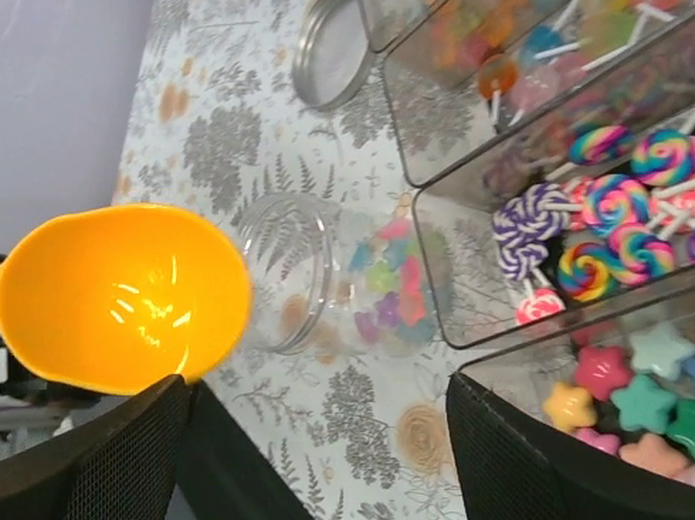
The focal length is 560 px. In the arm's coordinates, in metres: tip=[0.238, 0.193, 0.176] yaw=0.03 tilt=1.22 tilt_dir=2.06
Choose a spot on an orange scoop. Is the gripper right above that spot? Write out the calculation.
Orange scoop: at (117, 298)
Going straight down, the gripper lands at: (583, 382)
Offset right in the image: about -0.080 m
Offset up in the image: about 0.029 m
Image right, in the arm's axes = (cos(yaw), sin(yaw)) = (cos(0.03), sin(0.03)) = (1.000, 0.030)
Image up, in the arm's axes = (-sin(yaw), cos(yaw)) = (-0.030, 1.000)
Move = offset right * image right + offset up * image up = -0.080 * (1.000, 0.030) + 0.029 * (-0.030, 1.000) = (-0.081, 0.027) m
New position = tip + move = (0.238, 0.193) + (-0.081, 0.027) = (0.157, 0.220) m
Distance to move = sqrt((-0.081)^2 + 0.027^2) = 0.085 m
Lined up (within 0.02 m)? 0.085 >= 0.02, so no
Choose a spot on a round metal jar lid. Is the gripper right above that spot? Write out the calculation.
Round metal jar lid: at (331, 67)
Going straight down, the gripper lands at: (583, 382)
Offset right in the image: about -0.179 m
Offset up in the image: about 0.231 m
Image right, in the arm's axes = (cos(yaw), sin(yaw)) = (cos(0.03), sin(0.03)) = (1.000, 0.030)
Image up, in the arm's axes = (-sin(yaw), cos(yaw)) = (-0.030, 1.000)
Move = offset right * image right + offset up * image up = -0.179 * (1.000, 0.030) + 0.231 * (-0.030, 1.000) = (-0.186, 0.226) m
New position = tip + move = (0.238, 0.193) + (-0.186, 0.226) = (0.052, 0.419) m
Distance to move = sqrt((-0.186)^2 + 0.226^2) = 0.293 m
Lined up (within 0.02 m)? 0.293 >= 0.02, so no
